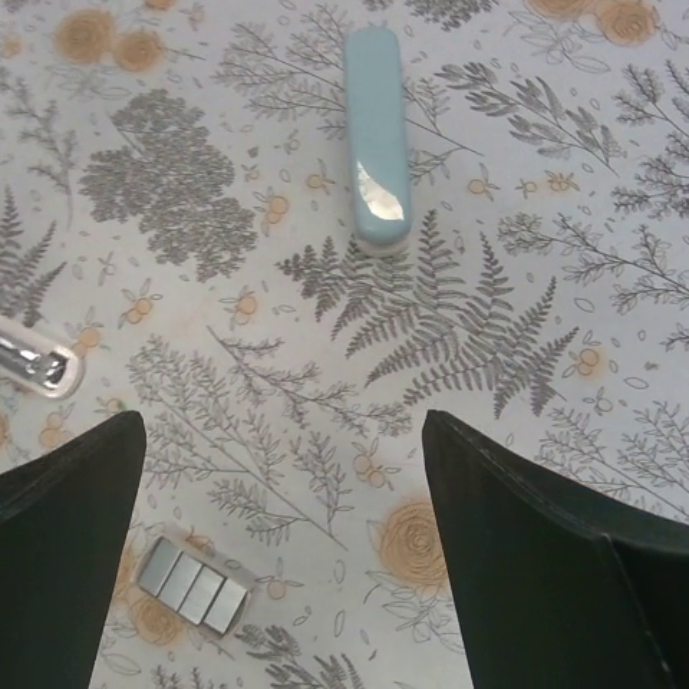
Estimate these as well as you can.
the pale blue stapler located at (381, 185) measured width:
1.0 inches.
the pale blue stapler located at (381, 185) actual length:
4.3 inches.
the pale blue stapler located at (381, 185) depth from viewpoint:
10.6 inches.
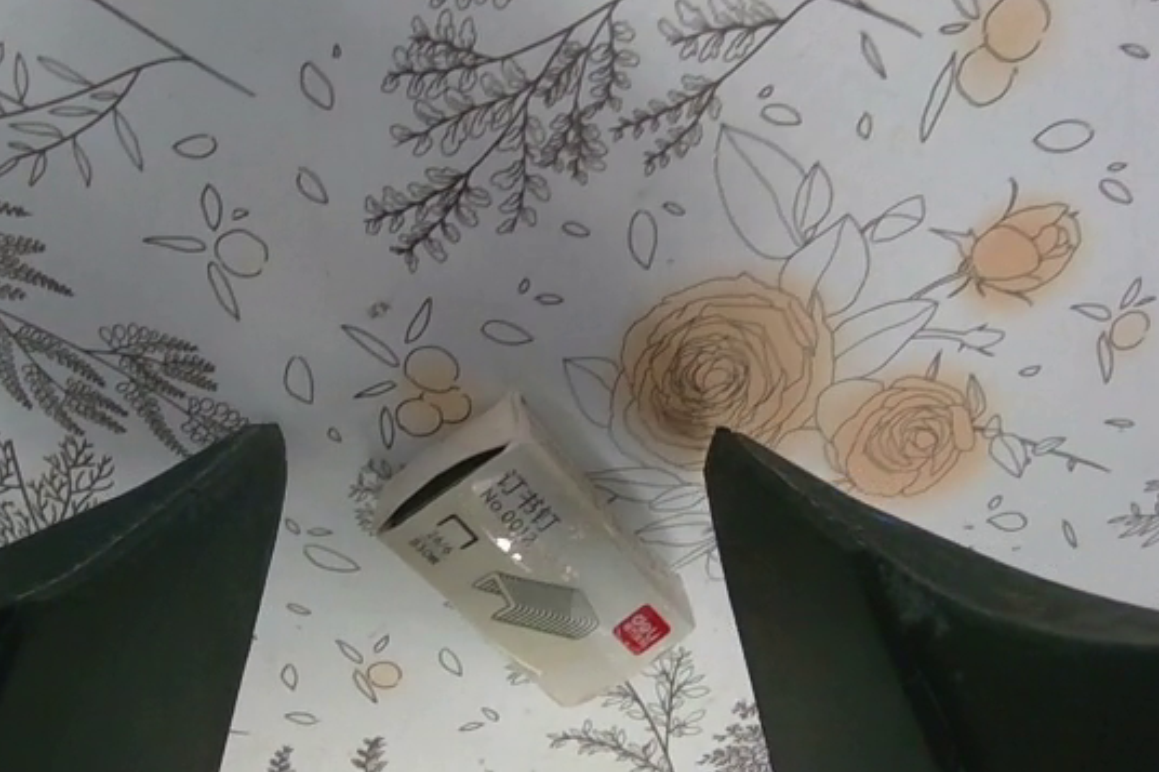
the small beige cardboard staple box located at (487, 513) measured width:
1.2 inches.
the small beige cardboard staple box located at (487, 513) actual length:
2.2 inches.
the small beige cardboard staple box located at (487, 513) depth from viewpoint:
5.5 inches.
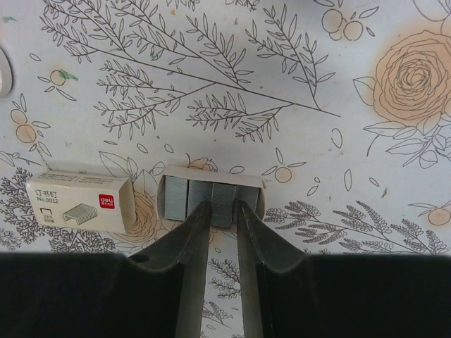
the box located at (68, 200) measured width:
1.3 inches.
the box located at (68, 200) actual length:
2.3 inches.
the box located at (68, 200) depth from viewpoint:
6.0 inches.
